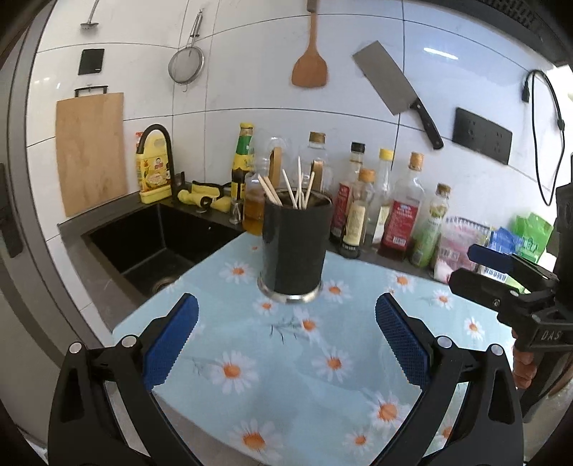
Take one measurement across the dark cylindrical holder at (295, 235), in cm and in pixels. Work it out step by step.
Physical span ≈ 9.6 cm
Opposite edges: (263, 243), (325, 249)
Apparent span = √((325 − 263)² + (249 − 243)²) = 62 px
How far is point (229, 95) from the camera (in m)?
0.57
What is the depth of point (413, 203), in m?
0.42
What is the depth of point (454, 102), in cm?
32.5
